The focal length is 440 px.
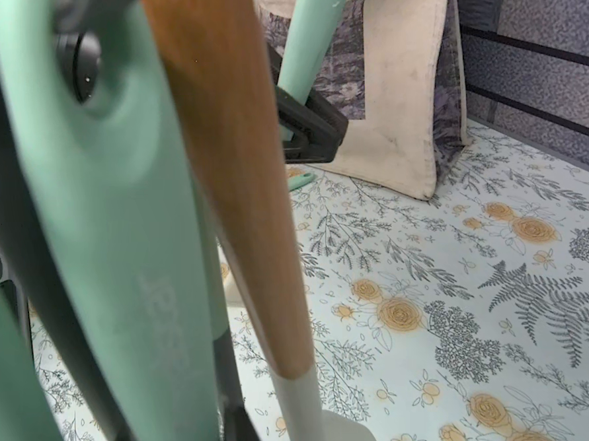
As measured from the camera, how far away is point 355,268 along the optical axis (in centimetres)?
56.4

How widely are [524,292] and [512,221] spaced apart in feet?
0.34

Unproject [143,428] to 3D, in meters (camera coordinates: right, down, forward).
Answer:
(-0.025, 0.032, 0.072)

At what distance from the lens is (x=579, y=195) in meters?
0.64

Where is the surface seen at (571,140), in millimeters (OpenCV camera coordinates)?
(358, -107, 713)

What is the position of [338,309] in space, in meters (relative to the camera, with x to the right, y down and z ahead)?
(0.040, 0.089, 0.521)

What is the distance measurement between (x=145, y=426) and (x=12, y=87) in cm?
5.4

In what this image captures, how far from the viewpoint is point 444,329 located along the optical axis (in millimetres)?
504

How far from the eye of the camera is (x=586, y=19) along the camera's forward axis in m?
0.63

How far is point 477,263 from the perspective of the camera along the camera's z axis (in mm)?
564

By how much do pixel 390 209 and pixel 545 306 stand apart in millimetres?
186

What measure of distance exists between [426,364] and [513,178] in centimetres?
30.4

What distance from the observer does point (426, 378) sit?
466mm

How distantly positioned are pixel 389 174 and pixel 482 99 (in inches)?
9.64

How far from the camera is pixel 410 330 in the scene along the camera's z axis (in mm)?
503

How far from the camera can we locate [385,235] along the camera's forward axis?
0.60m

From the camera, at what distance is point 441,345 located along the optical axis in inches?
19.37

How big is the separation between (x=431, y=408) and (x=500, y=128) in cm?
47.9
